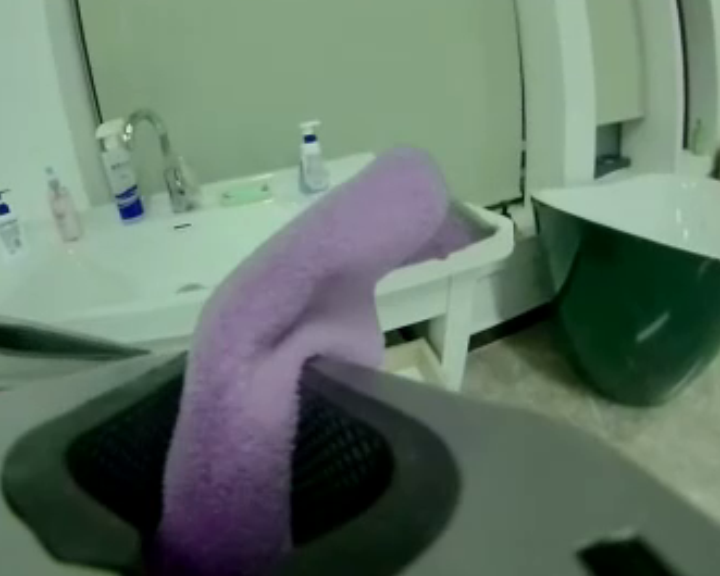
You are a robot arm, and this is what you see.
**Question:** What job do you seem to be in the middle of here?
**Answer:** Handling a towel at the sink

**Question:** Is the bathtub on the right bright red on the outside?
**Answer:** No, the outside of the tub is dark green.

**Question:** What distance separates point x=381, y=107 from the camera, in centimetres?
**Answer:** 98.0 cm

**Question:** Point x=168, y=98 vs point x=118, y=335: how much deeper into the scene is the first, in centimetres?
**Answer:** 37.2 cm

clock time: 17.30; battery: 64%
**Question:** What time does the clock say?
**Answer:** 17.30

**Question:** Tell which is farther away: the purple towel seen at x=292, y=279 or point x=231, y=120.
**Answer:** Point x=231, y=120

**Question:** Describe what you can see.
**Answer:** A purple towel is held up in front of a bathroom with a long white sink, a faucet, several bottles, a mirror and a dark green tub.

